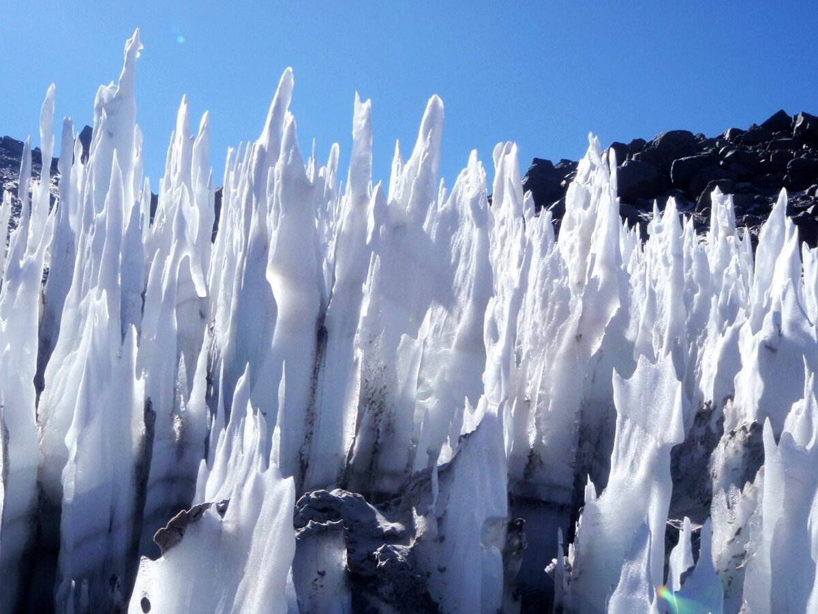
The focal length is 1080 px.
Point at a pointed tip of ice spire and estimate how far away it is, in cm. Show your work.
Pixel: (277, 114)
Opposite edges: (267, 154), (290, 66)
Apparent span = √((290 - 267)² + (154 - 66)²) = 91 px
Physical span ≈ 34.8 cm
Depth = focal length · physical span / apparent span = 1080 · 34.8 / 91 = 413.0 cm
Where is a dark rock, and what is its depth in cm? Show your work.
Pixel: (183, 523)
Opposite edges: (155, 543), (226, 499)
Apparent span = √((226 - 155)² + (543 - 499)²) = 84 px
Physical span ≈ 23.4 cm
Depth = focal length · physical span / apparent span = 1080 · 23.4 / 84 = 300.9 cm
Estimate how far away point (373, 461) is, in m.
3.974
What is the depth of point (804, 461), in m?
3.257
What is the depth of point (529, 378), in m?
4.302
